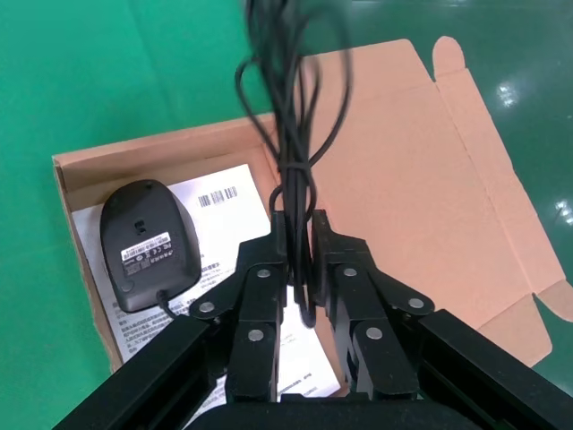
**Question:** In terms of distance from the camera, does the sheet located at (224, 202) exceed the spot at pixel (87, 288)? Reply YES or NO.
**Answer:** YES

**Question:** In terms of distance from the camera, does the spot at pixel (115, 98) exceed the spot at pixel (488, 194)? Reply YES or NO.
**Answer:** NO

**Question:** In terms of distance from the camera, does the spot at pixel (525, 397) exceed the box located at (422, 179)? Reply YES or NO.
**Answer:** NO

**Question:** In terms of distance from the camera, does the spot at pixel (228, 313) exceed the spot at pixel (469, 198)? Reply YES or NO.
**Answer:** NO

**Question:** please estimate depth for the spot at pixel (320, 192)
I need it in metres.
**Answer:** 0.321

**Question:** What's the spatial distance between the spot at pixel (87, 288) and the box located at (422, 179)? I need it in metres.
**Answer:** 0.290

